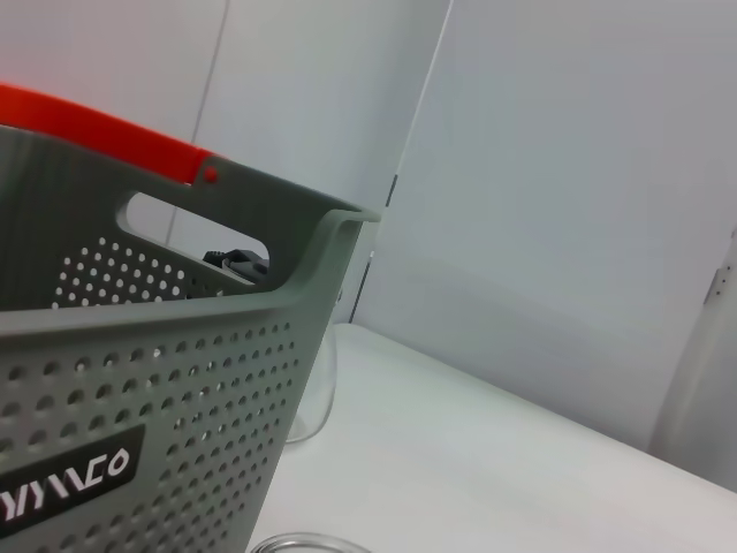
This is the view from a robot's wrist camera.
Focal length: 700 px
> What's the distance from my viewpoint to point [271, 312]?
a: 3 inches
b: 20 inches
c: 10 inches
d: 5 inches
c
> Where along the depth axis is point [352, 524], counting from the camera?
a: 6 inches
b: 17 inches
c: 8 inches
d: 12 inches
b
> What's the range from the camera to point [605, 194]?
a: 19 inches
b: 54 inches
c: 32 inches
c
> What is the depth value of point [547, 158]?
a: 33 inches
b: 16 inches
a
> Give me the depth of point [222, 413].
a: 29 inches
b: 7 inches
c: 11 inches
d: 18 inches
c
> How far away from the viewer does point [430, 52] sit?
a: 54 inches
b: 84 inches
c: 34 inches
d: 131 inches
c
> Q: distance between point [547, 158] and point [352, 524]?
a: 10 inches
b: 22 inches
b
